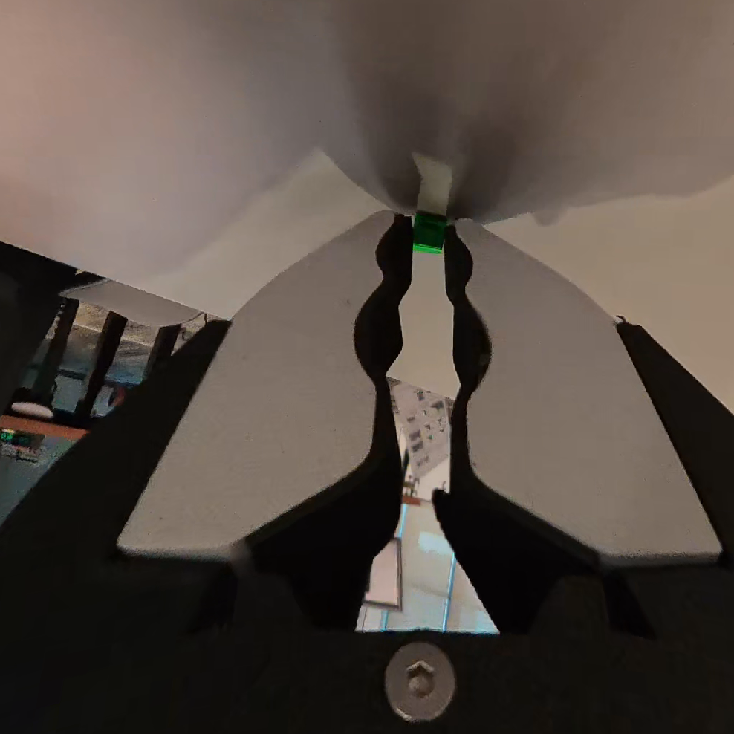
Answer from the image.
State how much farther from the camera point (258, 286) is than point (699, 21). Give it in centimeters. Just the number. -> 16.7
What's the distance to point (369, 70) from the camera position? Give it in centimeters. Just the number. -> 9.1
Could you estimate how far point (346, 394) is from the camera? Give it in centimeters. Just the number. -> 8.4
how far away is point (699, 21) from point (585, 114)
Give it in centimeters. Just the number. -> 2.4
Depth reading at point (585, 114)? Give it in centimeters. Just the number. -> 8.9
